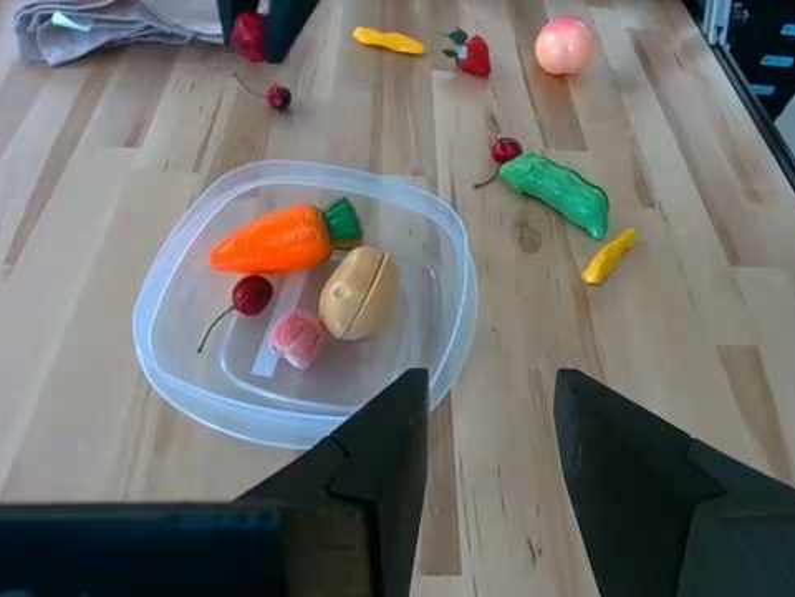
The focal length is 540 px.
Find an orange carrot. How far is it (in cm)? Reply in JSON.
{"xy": [289, 241], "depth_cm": 30.5}
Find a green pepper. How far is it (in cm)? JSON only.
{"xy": [539, 179], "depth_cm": 38.9}
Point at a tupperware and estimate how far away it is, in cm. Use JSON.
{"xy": [274, 405], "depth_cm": 28.3}
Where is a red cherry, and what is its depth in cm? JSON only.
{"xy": [505, 150], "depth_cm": 41.3}
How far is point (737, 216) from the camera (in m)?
0.423
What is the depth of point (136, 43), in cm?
44.4
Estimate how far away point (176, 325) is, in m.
0.303
